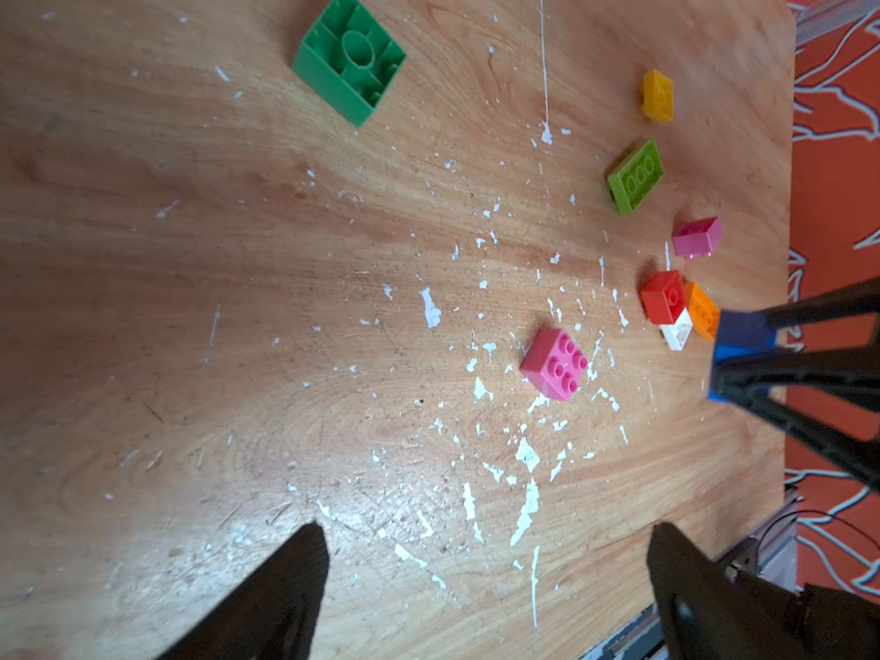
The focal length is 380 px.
Prompt: What's the left-right separation from the fingertips to the small yellow lego brick at [657, 88], in mm?
Response: right by 144

Prompt: If the end effector should aim straight at the green brick at [350, 59], what in-plane move is needed, in mm?
Response: left by 54; up by 109

Prompt: How much left-right adjustment before the fingers are lined up with the pink brick at [553, 367], in mm?
Response: right by 40

Prompt: How far away from the viewer does the pink brick at [553, 367] sit, in mm? Digits only.
Response: 223

Prompt: Self-check: in my camera frame, up or down to aim at the small yellow lego brick at [657, 88]?
Response: up

